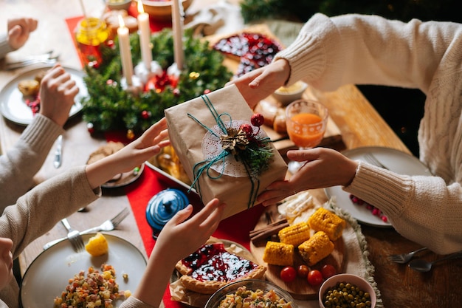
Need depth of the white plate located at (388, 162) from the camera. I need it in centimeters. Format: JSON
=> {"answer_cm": 169.7}
